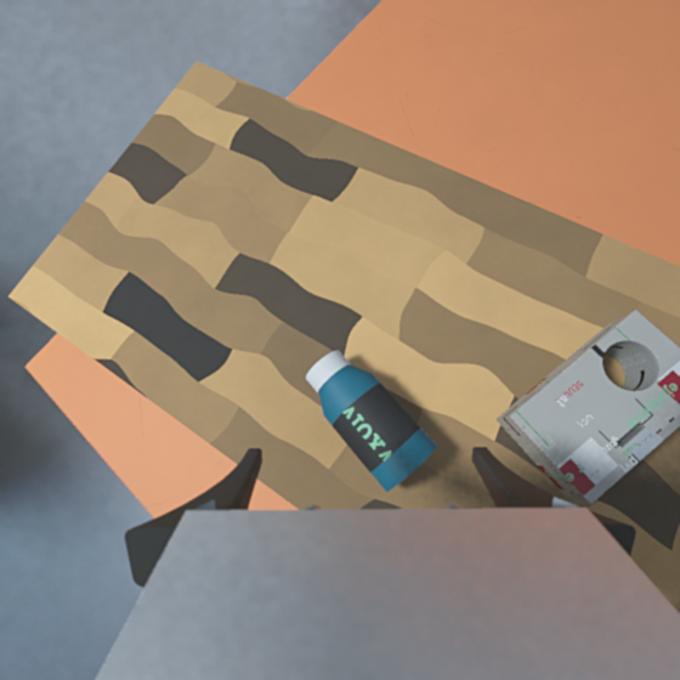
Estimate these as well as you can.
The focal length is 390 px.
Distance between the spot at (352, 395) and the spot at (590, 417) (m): 0.140 metres
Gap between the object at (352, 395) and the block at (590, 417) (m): 0.046 metres
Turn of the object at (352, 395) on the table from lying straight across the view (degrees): 50 degrees
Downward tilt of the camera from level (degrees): 74 degrees
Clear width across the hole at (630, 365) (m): 0.031 metres
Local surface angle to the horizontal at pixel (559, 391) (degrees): 0 degrees
